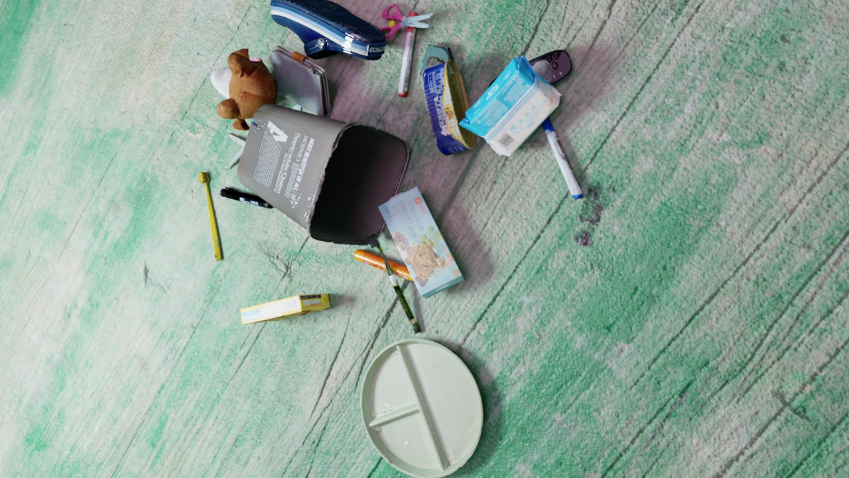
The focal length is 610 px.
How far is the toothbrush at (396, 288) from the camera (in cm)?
103.7
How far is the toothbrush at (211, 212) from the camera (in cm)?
125.3
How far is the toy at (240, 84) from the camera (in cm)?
111.3
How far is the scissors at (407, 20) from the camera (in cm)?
104.7
